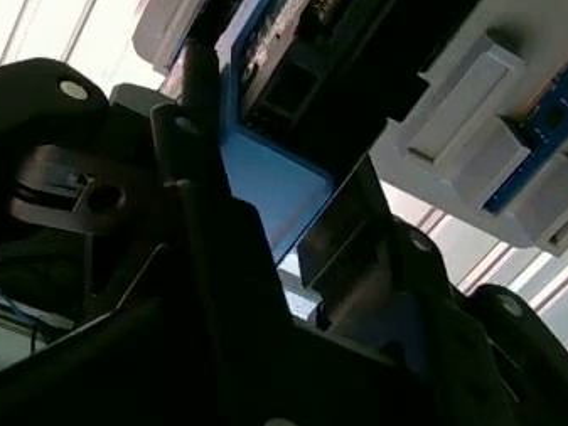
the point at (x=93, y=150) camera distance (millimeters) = 106
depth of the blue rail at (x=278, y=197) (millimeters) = 123
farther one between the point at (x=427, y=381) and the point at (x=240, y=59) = point at (x=240, y=59)
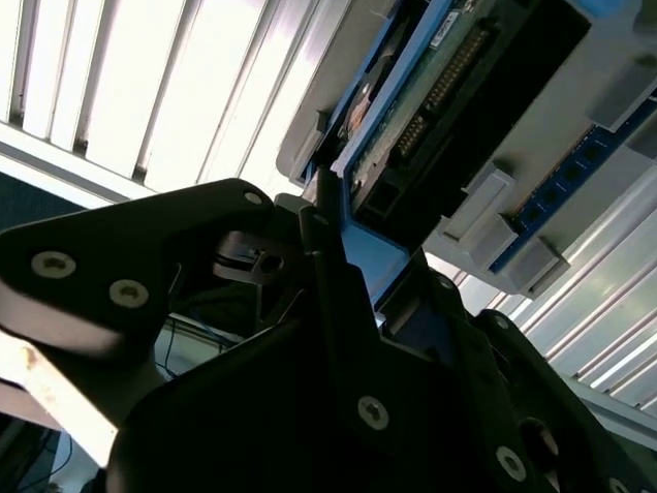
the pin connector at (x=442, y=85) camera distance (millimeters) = 105
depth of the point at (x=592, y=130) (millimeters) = 239
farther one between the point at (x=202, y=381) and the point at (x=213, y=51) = point at (x=213, y=51)
